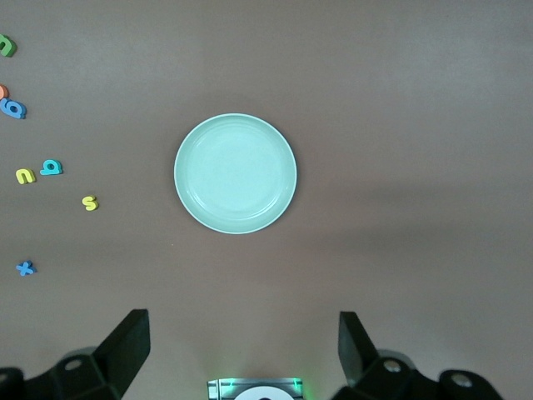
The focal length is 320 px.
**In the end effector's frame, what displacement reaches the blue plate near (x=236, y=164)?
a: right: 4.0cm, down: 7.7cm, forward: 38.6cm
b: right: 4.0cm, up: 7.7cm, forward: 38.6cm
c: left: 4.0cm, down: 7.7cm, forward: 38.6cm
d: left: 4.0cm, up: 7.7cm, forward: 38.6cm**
d

